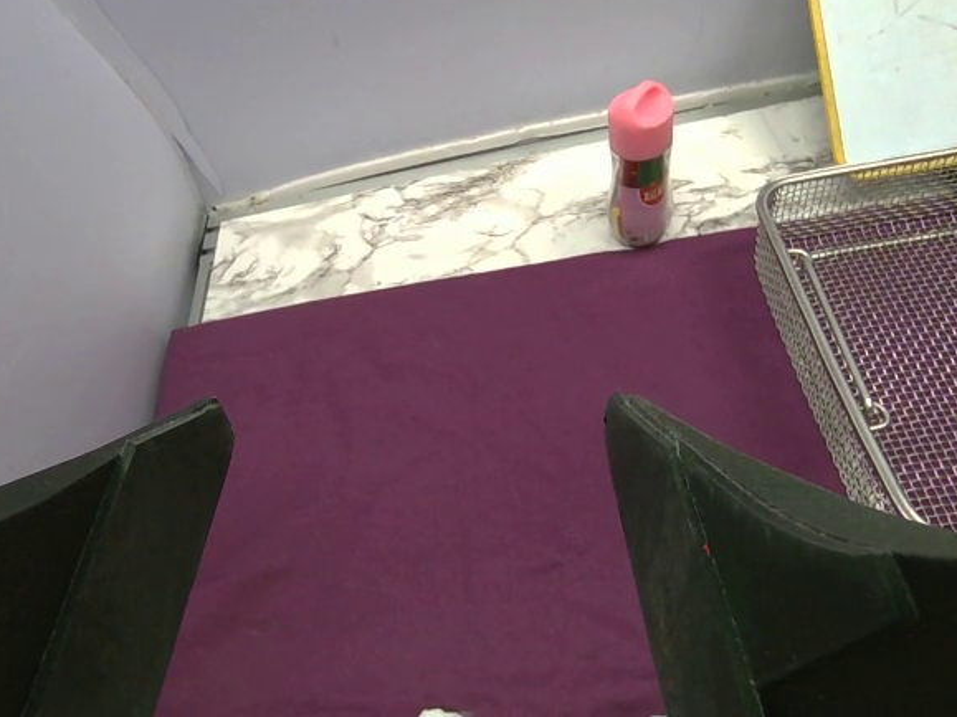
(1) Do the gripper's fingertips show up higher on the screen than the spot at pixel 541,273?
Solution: no
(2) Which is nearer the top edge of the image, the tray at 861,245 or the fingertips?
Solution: the tray at 861,245
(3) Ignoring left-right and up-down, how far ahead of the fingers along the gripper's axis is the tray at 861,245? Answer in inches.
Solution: 10.2
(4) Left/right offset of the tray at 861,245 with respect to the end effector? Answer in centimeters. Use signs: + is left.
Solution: -30.8
